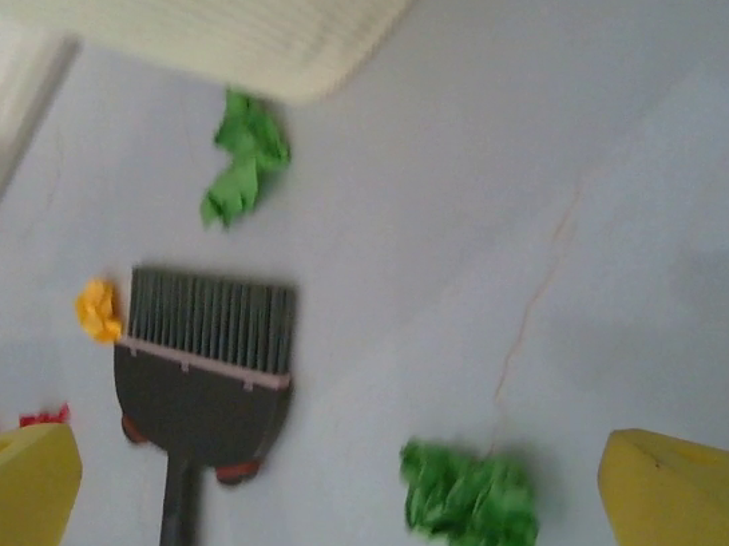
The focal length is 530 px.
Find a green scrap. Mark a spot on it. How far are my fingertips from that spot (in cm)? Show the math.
Where the fingertips would meet: at (339, 451), depth ≈ 9.4 cm
Green scrap: at (468, 510), depth ≈ 22.1 cm
Forward = object depth - fingertip depth = 22.1 - 9.4 = 12.7 cm
Right of the fingertips ≈ 5.7 cm
Down from the fingertips ≈ 7.1 cm
Total distance = √(forward² + right² + down²) = √(12.7² + 5.7² + 7.1²) = 15.6 cm
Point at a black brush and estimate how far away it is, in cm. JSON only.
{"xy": [207, 370], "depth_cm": 31.9}
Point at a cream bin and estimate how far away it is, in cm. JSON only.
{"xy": [216, 11], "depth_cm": 20.4}
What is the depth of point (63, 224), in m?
0.45
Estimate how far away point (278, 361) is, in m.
0.30
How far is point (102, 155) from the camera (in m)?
0.42
